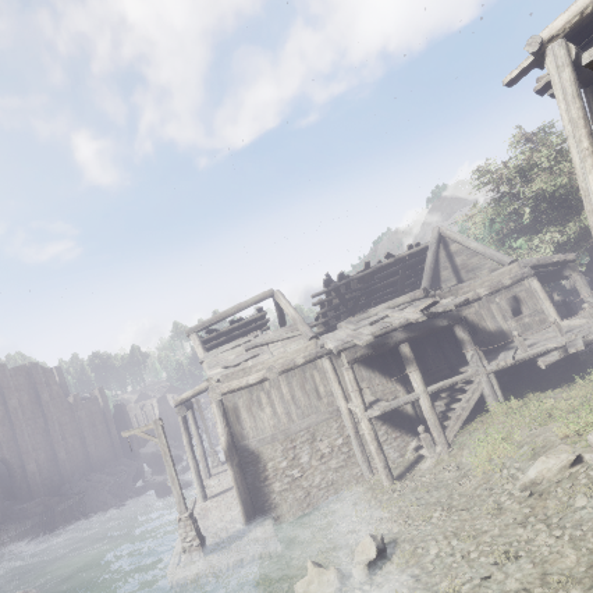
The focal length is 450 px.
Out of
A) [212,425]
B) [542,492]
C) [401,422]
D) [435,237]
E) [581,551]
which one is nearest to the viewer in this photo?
[581,551]

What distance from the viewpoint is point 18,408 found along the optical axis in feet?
120

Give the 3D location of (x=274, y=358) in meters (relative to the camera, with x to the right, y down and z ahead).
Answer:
(-0.98, 2.70, 18.36)

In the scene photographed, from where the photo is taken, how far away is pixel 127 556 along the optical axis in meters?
18.8

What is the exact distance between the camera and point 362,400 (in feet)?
53.1

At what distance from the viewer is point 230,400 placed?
17755mm

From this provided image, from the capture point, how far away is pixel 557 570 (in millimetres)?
7609

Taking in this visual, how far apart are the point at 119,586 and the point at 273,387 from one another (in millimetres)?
10135

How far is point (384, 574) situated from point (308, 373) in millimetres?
9095

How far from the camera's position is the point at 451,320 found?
1728 centimetres

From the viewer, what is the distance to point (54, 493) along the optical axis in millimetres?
37451

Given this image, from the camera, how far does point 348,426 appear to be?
18099 mm

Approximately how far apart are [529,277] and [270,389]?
39.3ft

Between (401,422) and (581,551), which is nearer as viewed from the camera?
(581,551)

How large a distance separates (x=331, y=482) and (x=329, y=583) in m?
7.36

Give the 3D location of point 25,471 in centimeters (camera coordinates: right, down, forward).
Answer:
(-2358, 1526, 3470)

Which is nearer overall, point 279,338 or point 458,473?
point 458,473

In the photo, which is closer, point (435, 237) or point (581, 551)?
point (581, 551)

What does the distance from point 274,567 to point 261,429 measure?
5541mm

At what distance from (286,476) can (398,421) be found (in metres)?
5.16

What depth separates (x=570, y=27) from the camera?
33.8 ft

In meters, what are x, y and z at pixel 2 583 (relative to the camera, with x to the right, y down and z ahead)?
(-14.91, 14.59, 19.39)

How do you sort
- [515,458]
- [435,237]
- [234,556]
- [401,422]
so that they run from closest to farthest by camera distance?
1. [515,458]
2. [234,556]
3. [401,422]
4. [435,237]
